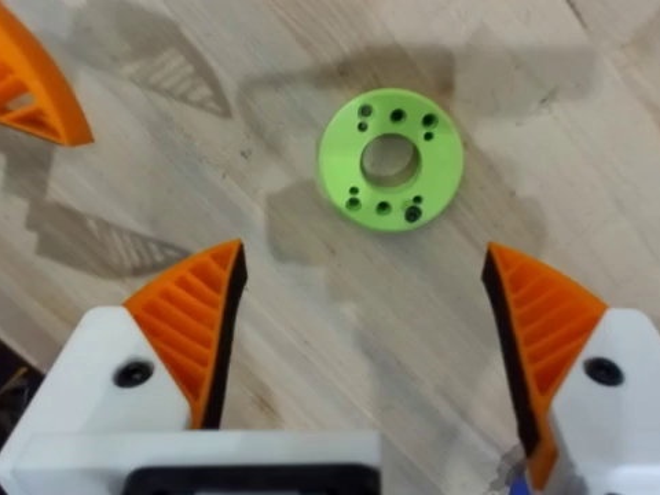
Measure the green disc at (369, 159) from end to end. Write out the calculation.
Physical size: about 8.7 cm
Opposite edges: (319, 159), (462, 159)
Size in the image = 462 - 319 = 143 px
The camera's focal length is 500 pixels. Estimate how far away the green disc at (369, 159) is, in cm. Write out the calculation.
Distance from the camera = focal length * physical size / size in the image = 500 * 8.7 / 143 = 30.4 cm
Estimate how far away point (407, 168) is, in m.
0.32
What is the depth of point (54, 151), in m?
0.33
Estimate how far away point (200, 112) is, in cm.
31.8
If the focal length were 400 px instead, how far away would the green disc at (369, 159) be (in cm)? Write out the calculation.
Distance from the camera = focal length * physical size / size in the image = 400 * 8.7 / 143 = 24.3 cm
